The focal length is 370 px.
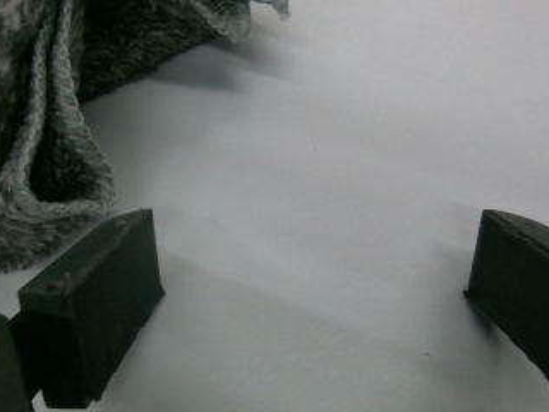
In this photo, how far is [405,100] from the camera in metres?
0.126

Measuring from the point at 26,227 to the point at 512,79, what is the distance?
0.157 meters

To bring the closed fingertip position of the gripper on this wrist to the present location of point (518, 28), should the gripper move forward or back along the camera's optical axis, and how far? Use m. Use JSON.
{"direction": "forward", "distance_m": 0.028}

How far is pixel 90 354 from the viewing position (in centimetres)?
6.4

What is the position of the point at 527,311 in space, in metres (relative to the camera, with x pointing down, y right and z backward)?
(0.019, 0.046, -0.066)

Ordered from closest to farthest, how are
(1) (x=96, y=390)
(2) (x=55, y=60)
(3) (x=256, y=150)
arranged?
(1) (x=96, y=390) → (2) (x=55, y=60) → (3) (x=256, y=150)

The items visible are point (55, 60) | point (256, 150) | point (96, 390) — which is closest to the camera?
point (96, 390)

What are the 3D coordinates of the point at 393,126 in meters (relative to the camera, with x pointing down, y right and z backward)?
(-0.026, 0.039, -0.121)

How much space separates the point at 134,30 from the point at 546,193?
146 millimetres

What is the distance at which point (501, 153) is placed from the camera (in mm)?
113

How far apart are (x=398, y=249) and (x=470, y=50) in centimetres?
8.7

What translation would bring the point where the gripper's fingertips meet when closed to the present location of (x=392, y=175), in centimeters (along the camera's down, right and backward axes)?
(-1.6, 2.4, 0.0)

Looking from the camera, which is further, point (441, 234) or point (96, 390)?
point (441, 234)

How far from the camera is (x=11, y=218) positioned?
88 millimetres

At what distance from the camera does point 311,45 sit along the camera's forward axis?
5.55 inches

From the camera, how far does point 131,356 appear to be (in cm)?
9.1

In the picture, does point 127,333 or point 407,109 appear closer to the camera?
point 127,333

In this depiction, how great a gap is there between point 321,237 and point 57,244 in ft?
0.222

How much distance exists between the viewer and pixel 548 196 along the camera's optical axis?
105mm

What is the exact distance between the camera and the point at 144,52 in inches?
5.41

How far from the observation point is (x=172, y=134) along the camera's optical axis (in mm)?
123

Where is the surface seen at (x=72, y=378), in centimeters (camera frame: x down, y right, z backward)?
(2.9, -3.4, -6.3)

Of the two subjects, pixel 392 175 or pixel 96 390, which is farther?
pixel 392 175

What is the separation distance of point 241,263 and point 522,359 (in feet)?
0.237

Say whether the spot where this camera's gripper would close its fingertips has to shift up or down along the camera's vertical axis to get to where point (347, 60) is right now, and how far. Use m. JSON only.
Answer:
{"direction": "up", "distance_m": 0.060}

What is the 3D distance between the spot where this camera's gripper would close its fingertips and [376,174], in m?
0.025
